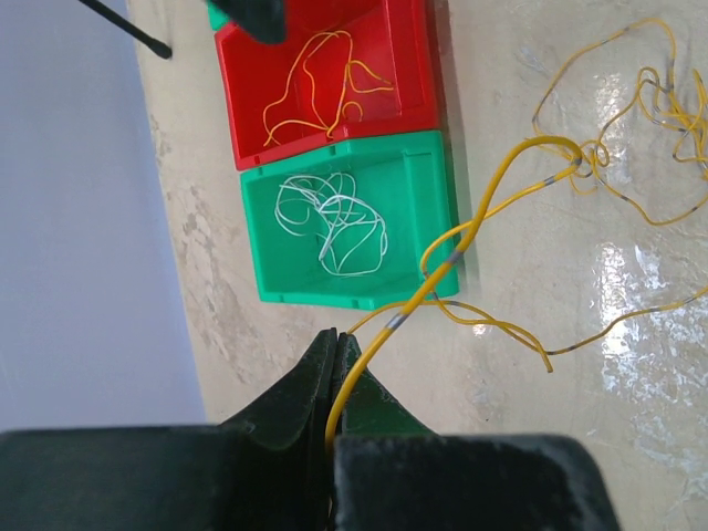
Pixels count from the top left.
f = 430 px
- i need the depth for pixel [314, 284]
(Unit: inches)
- 15.3 inches.
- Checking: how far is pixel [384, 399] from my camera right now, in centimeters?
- 8.8 centimeters.
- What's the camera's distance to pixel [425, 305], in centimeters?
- 37.4 centimeters.
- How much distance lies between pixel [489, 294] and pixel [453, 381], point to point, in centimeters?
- 8.8 centimeters.
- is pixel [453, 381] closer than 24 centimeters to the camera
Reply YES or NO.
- NO.
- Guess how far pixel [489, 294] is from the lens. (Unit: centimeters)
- 33.2 centimeters.
